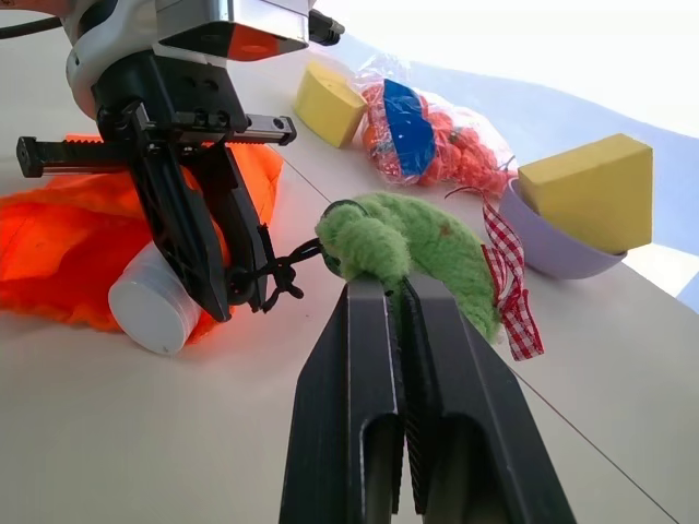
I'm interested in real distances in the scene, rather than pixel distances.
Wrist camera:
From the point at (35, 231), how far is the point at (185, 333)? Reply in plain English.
The direct distance between the point at (35, 231) and the point at (185, 333) works out to 7.5 cm.
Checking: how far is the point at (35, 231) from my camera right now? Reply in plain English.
The depth of the point at (35, 231) is 17.7 cm.
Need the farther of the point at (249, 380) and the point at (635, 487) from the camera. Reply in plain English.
Depth comparison of the point at (249, 380) and the point at (635, 487): the farther is the point at (635, 487).
